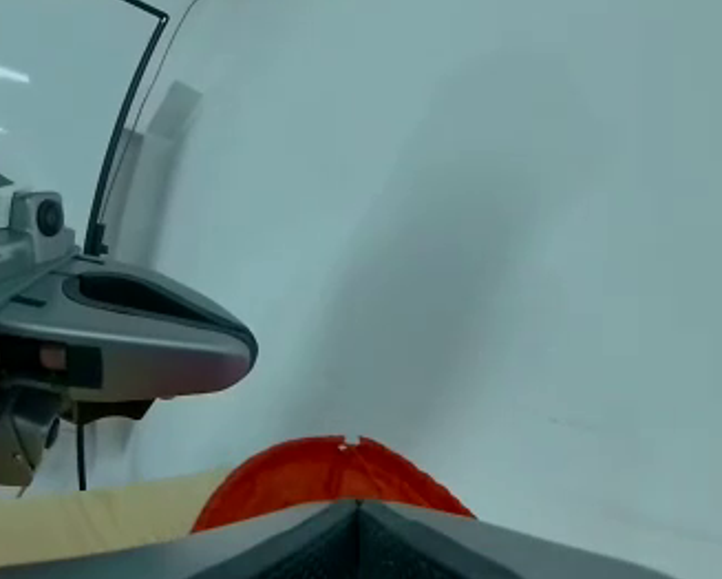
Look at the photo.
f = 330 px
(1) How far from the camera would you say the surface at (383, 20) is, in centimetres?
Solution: 52.8 cm
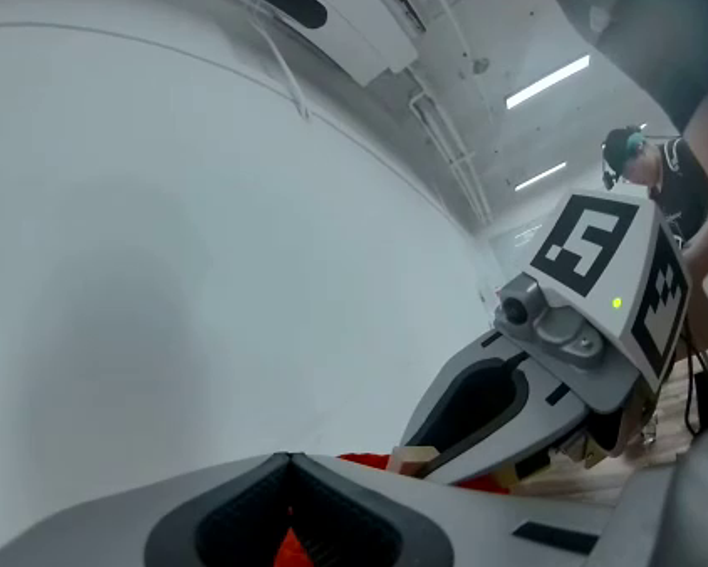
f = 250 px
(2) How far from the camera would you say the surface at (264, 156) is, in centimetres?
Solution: 64.4 cm
